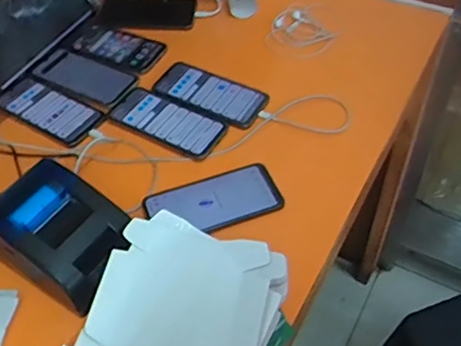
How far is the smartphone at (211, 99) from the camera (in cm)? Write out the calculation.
Opposite edges: (163, 75), (259, 113)
Physical span across the view: about 15.9 cm
Span in pixels = sqrt((259 - 163)^2 + (113 - 75)^2) = 103 px
Focal length: about 560 px
Distance from the camera = focal length * physical span / span in pixels = 560 * 15.9 / 103 = 86.4 cm
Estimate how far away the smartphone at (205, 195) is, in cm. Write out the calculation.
Opposite edges: (146, 216), (271, 177)
Physical span across the view: about 16.9 cm
Span in pixels = sqrt((271 - 146)^2 + (216 - 177)^2) = 131 px
Distance from the camera = focal length * physical span / span in pixels = 560 * 16.9 / 131 = 72.2 cm
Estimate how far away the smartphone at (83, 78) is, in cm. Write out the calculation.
Opposite edges: (41, 62), (125, 93)
Physical span across the view: about 14.2 cm
Span in pixels = sqrt((125 - 41)^2 + (93 - 62)^2) = 90 px
Distance from the camera = focal length * physical span / span in pixels = 560 * 14.2 / 90 = 88.4 cm
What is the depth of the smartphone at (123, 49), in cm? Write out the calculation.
Opposite edges: (77, 32), (158, 59)
Physical span across the view: about 14.5 cm
Span in pixels = sqrt((158 - 77)^2 + (59 - 32)^2) = 85 px
Distance from the camera = focal length * physical span / span in pixels = 560 * 14.5 / 85 = 95.5 cm
